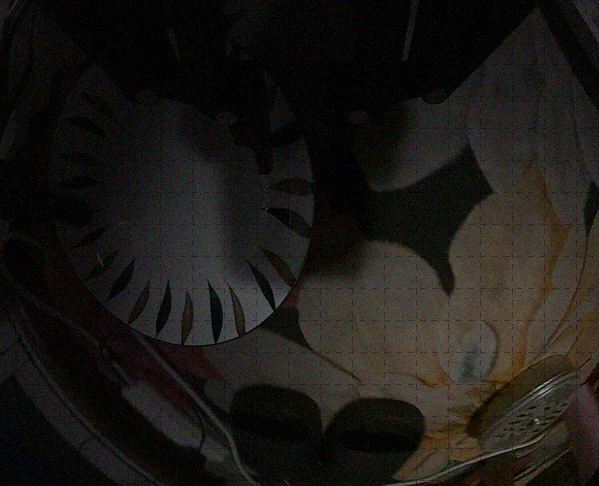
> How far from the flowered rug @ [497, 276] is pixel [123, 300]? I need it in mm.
272 mm
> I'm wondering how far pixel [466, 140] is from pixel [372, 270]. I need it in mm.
101 mm
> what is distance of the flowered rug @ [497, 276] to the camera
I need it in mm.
143 mm
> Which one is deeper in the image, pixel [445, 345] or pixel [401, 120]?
Pixel [445, 345]
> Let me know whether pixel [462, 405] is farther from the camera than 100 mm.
Yep
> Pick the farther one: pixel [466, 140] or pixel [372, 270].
Pixel [372, 270]
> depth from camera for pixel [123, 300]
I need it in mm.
162 mm
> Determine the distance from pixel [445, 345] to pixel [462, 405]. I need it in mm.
100 mm
